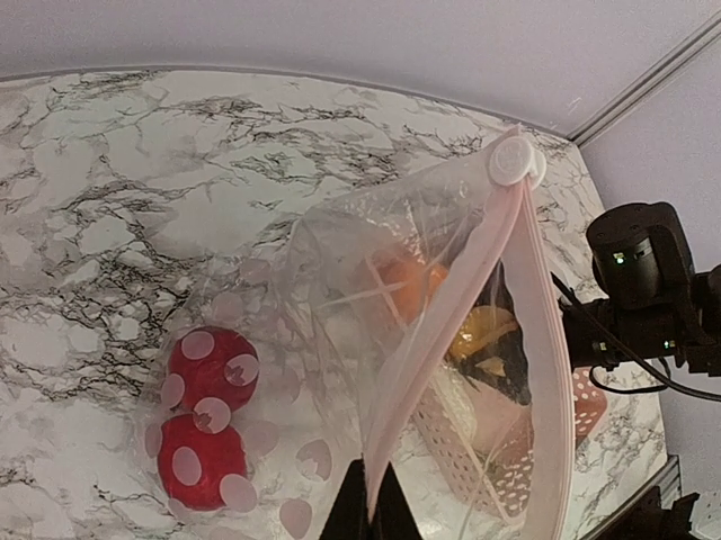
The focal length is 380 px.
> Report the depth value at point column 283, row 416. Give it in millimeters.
About 337 millimeters.
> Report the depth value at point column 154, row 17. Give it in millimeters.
About 345 millimeters.
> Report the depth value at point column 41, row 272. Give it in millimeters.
About 271 millimeters.
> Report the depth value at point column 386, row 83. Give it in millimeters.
About 543 millimeters.
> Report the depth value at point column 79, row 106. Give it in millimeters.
About 336 millimeters.
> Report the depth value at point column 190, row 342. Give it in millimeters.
About 261 millimeters.
